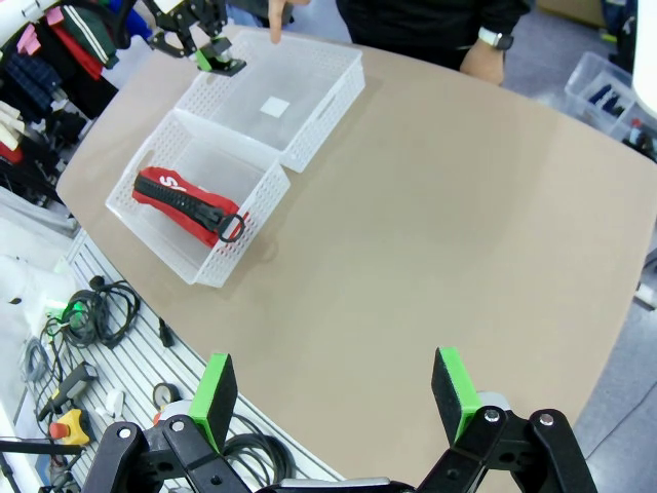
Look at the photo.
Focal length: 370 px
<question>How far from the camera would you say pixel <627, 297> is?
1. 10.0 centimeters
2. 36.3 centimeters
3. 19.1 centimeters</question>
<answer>2.</answer>
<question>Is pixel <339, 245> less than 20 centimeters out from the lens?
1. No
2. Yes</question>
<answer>1.</answer>
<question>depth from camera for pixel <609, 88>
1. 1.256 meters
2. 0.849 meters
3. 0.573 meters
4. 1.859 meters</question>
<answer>1.</answer>
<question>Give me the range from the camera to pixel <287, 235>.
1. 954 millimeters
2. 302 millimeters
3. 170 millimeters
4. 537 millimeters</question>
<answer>4.</answer>
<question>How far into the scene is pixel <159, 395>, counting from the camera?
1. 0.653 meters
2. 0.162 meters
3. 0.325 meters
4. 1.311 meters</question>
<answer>1.</answer>
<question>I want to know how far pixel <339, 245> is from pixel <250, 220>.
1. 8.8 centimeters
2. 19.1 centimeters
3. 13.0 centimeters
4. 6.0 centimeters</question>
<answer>3.</answer>
